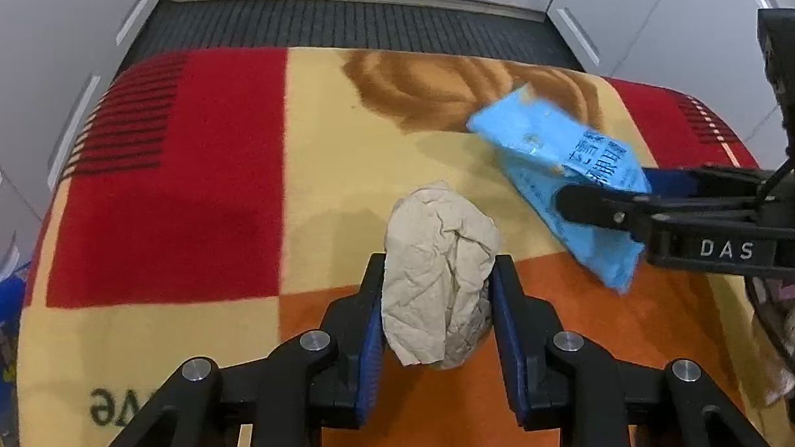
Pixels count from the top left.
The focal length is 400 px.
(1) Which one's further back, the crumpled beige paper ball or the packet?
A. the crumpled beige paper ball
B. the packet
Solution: B
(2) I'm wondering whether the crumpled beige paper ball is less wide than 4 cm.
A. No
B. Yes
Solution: B
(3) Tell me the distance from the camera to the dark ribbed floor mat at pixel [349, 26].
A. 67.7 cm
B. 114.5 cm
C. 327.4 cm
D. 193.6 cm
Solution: B
